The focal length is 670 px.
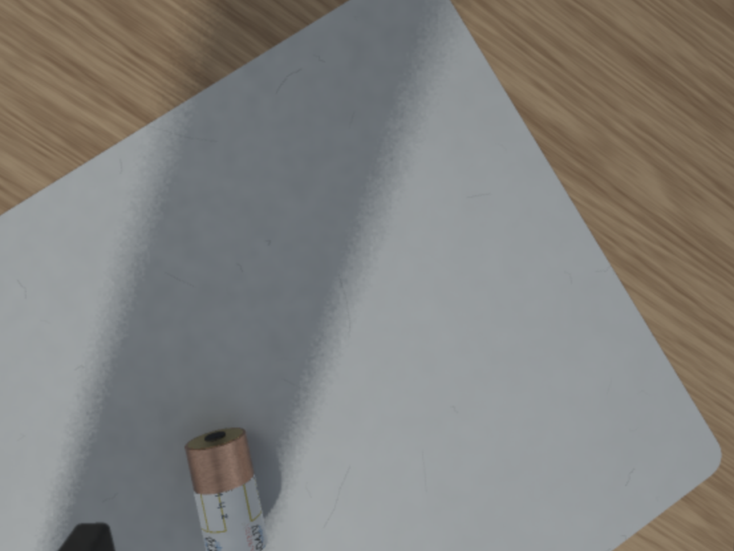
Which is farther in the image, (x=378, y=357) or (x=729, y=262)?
(x=729, y=262)

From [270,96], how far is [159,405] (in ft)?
0.477

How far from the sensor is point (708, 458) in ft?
1.102

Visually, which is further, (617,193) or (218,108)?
(617,193)

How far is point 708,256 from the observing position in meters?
0.330

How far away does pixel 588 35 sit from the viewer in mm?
315

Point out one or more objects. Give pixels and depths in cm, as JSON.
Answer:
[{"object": "battery", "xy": [226, 495], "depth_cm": 28.0}]

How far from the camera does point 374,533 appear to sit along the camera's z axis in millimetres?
316

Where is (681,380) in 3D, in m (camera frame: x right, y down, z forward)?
(0.157, 0.052, 0.332)

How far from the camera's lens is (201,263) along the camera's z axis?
29.8 cm

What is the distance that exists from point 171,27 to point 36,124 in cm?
7.1

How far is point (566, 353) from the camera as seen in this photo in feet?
1.058

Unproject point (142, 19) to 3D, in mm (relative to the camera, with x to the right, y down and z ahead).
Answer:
(-97, -110, 289)

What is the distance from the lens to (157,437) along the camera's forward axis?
0.986ft

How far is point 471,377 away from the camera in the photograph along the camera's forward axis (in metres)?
0.317

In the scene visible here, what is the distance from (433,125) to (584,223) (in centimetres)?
8.7

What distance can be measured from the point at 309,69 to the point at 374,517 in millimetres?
208
